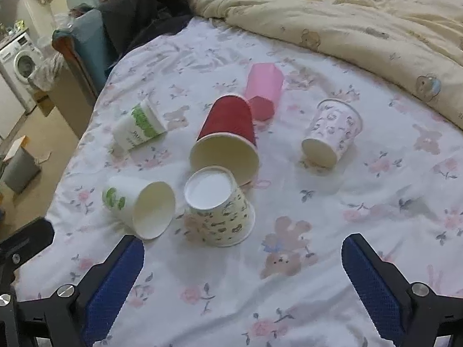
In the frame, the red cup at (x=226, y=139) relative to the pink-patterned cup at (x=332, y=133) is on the left.
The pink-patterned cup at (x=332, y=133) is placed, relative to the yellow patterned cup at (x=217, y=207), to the right in this shot.
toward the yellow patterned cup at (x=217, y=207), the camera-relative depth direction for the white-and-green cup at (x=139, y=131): closer
